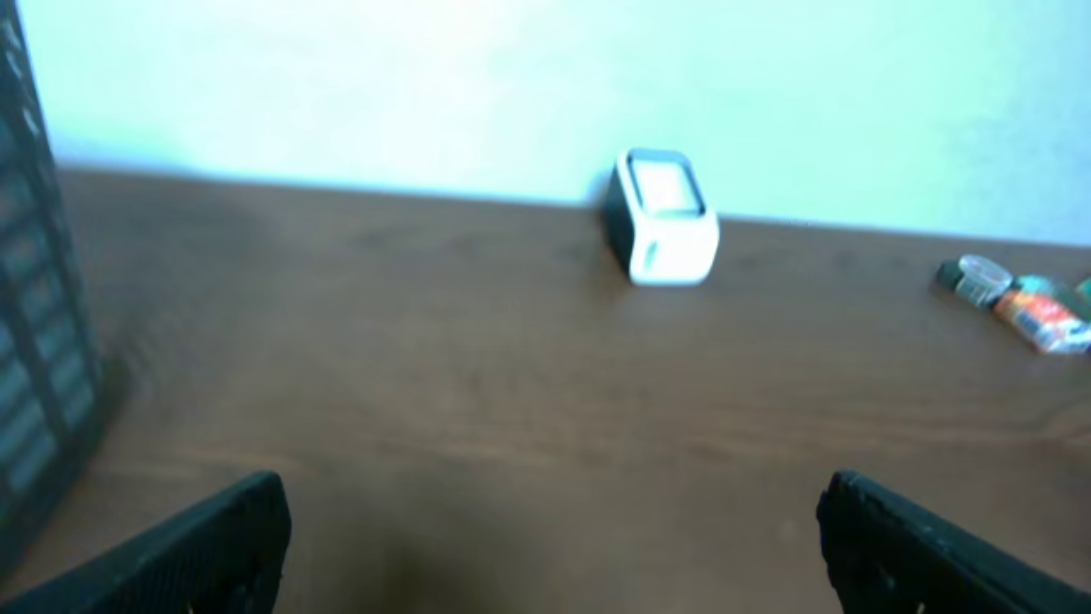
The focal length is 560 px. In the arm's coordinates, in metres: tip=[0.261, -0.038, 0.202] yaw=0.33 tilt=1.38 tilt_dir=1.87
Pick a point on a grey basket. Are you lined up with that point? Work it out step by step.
Grey basket: at (51, 374)
Going straight down, the gripper lands: below the picture
Error right in the picture ~ -0.209 m
Error up in the picture ~ 0.125 m
Picture right, in the arm's axes = (cos(yaw), sin(yaw)) = (cos(0.33), sin(0.33)) = (0.946, 0.324)
Picture up, in the arm's axes = (-sin(yaw), cos(yaw)) = (-0.324, 0.946)
Move = error right * picture right + error up * picture up = -0.209 * (0.946, 0.324) + 0.125 * (-0.324, 0.946) = (-0.238, 0.051) m
Target = tip + move = (0.261, -0.038) + (-0.238, 0.051) = (0.023, 0.013) m
Distance to move = sqrt((-0.238)**2 + 0.051**2) = 0.243 m
Lined up (within 0.02 m)? 0.243 >= 0.02, so no
